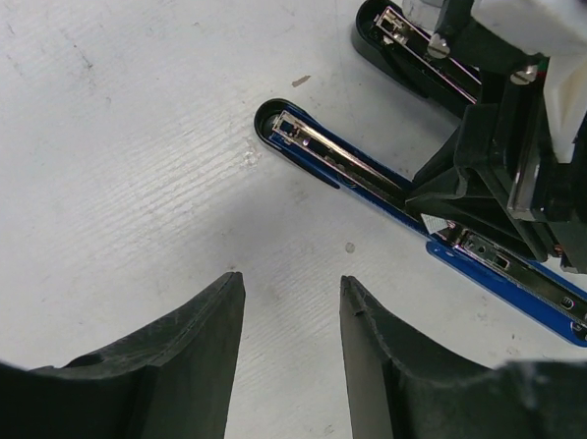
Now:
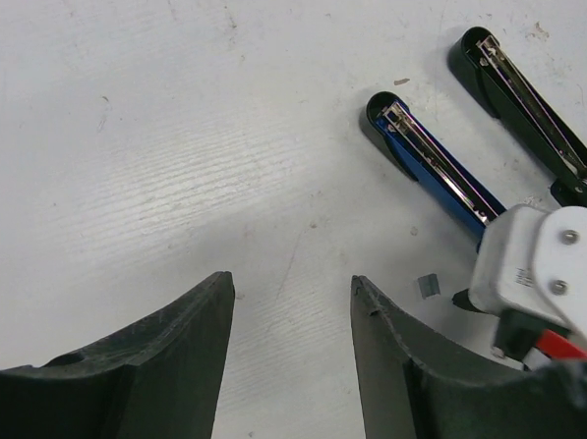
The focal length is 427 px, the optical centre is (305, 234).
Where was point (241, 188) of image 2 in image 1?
[142, 244]
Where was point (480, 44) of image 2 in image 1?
[379, 20]
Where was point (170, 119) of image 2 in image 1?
[46, 188]
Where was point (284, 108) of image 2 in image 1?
[170, 145]
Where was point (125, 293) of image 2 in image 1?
hidden
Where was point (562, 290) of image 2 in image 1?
hidden
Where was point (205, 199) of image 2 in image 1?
[107, 265]
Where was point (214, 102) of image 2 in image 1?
[90, 157]
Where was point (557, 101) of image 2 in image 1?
hidden
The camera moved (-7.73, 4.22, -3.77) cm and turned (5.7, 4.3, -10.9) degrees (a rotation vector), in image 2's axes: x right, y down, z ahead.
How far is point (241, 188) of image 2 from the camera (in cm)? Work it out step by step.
Same point in image 1: (142, 244)
Lens distortion: small
Without the rotation = (142, 244) rotated by (-5.7, -4.3, 10.9) degrees = (101, 252)
Disparity in x = 101 − 241 = -140 px
Pixels from centre = 101 − 305 = -204 px
Depth = (focal length × move right − pixels from centre × move ahead) ÷ disparity = (427 × (-7.73) − (-204) × (-3.77)) ÷ (-140) = (-3300.71 − 769.08) ÷ (-140) = -4069.79 ÷ (-140) = 29.1 cm
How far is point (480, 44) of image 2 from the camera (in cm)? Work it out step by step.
Same point in image 1: (379, 20)
Lens distortion: small
Without the rotation = (379, 20) rotated by (-5.7, -4.3, 10.9) degrees = (377, 87)
Disparity in x = 377 − 480 = -103 px
Pixels from centre = 377 − 305 = 72 px
Depth = (focal length × move right − pixels from centre × move ahead) ÷ disparity = (427 × (-7.73) − 72 × (-3.77)) ÷ (-103) = (-3300.71 − (-271.44)) ÷ (-103) = -3029.27 ÷ (-103) = 29.4 cm
